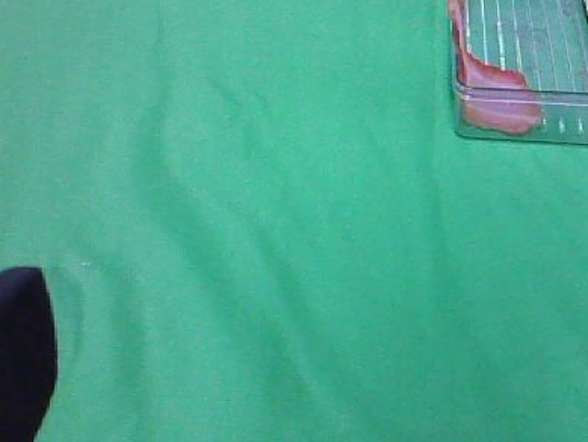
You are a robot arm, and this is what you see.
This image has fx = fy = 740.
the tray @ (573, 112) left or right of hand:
Right.
